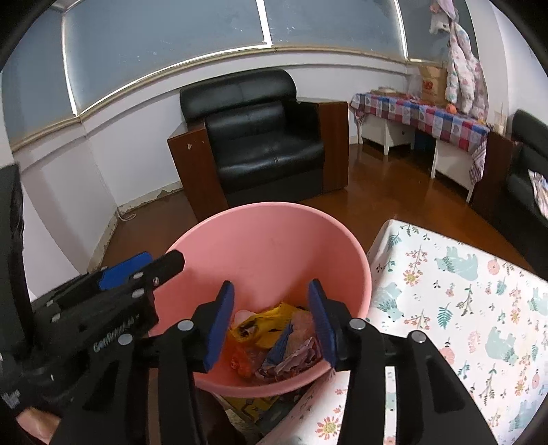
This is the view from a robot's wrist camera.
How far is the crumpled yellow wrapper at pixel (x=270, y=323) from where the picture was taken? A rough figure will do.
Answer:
33 cm
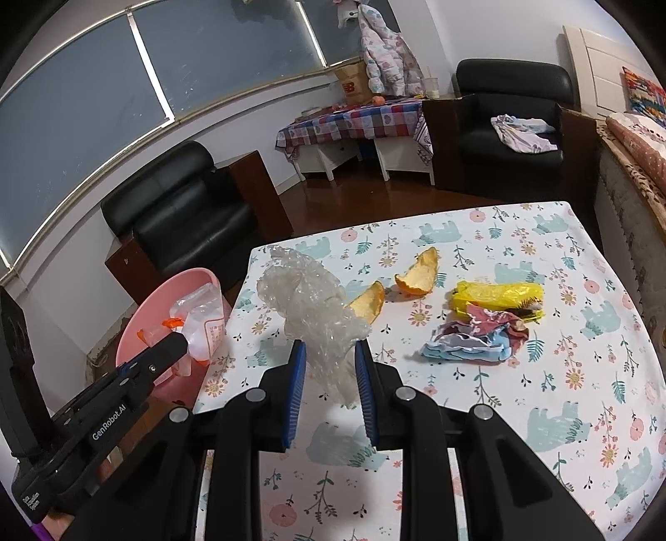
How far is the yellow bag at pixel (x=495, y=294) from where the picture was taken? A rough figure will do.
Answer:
20 cm
